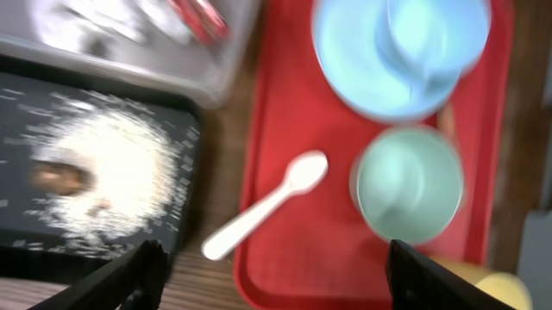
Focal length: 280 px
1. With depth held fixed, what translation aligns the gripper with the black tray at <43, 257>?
The move is 8.9 in left and 5.3 in down.
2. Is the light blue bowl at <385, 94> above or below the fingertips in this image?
In the image, the light blue bowl at <385, 94> is above the fingertips.
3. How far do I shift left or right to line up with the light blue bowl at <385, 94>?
I'd say 5.0 in right.
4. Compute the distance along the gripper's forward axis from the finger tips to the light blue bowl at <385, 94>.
9.9 in in the pointing direction.
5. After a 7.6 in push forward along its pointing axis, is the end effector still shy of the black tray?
no
